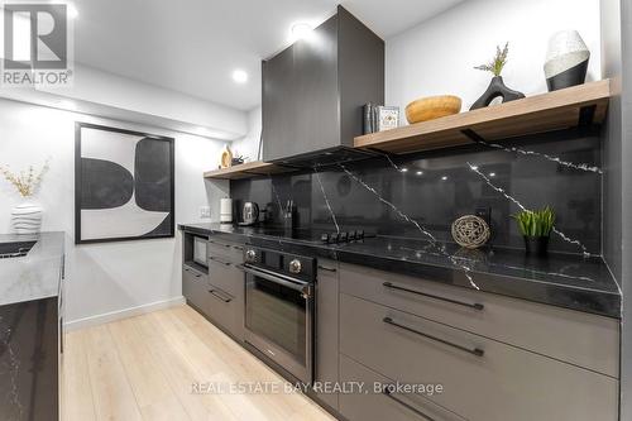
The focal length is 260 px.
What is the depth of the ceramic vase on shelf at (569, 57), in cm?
105.5
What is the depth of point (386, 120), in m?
1.616
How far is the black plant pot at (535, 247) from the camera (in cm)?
118.8
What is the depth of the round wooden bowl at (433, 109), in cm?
136.0
